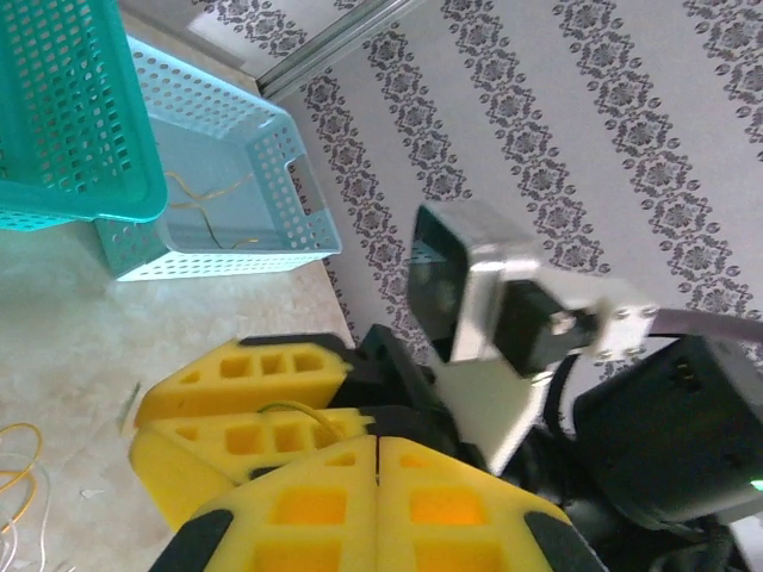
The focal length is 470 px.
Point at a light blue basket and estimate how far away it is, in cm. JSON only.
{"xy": [221, 137], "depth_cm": 60.9}
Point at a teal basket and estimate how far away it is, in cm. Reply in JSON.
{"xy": [78, 149], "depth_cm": 35.1}
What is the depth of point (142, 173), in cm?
33.5
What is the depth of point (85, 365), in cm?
34.9
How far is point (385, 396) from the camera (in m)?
0.167
